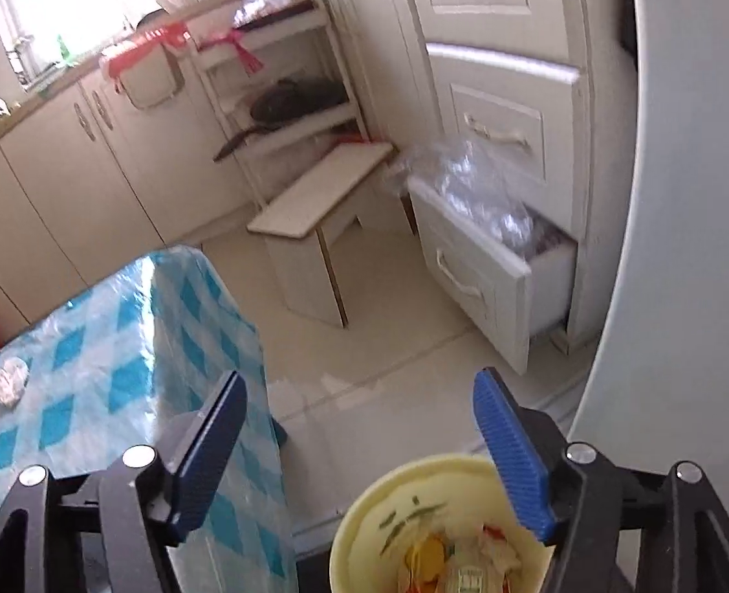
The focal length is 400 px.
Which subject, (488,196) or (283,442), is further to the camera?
(283,442)

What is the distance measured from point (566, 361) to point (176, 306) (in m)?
0.649

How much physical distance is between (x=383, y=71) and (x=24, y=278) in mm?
1427

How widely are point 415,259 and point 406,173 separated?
36.5 cm

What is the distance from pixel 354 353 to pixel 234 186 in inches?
29.62

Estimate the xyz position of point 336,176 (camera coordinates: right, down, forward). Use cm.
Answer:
(-6.3, -26.5, 85.2)

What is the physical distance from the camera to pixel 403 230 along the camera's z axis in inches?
41.26

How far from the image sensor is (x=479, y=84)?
47.7 cm

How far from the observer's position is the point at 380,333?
0.840 meters

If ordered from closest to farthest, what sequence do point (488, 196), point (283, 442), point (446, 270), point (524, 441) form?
point (524, 441), point (488, 196), point (446, 270), point (283, 442)

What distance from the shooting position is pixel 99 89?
876mm

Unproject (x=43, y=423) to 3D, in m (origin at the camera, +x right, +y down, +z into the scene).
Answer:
(-0.323, 0.134, 0.291)

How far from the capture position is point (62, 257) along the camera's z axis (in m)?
1.126

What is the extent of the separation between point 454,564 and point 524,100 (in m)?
0.593

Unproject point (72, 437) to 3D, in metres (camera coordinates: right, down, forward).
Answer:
(-0.260, 0.130, 0.270)

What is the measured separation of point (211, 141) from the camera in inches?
43.82

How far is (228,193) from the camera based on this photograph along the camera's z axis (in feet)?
4.068

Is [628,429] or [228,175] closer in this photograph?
[628,429]

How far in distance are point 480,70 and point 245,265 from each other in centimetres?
89.4

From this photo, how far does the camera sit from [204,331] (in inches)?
19.67

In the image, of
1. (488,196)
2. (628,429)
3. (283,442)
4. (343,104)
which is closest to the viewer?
(628,429)

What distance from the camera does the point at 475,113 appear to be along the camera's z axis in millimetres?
526

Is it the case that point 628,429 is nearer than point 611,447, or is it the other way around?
point 628,429
